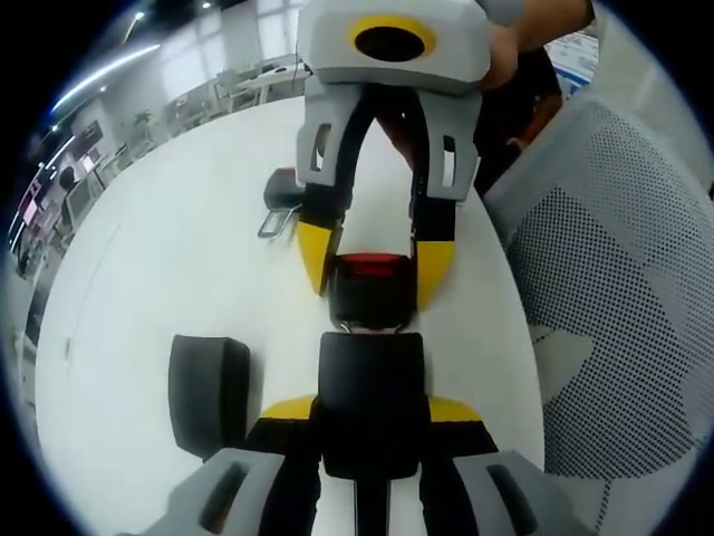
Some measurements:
Q1. Of the two, the surface at <466, 134> and the surface at <249, 327>, which one is farther back?
A1. surface at <249, 327>

Q2. Of the two, the surface at <338, 150> and the surface at <469, 331>, which one is farther back?
A2. surface at <469, 331>

Q3. Of the two, the surface at <280, 269> and the surface at <360, 374>, which one is farther back?
A3. surface at <280, 269>

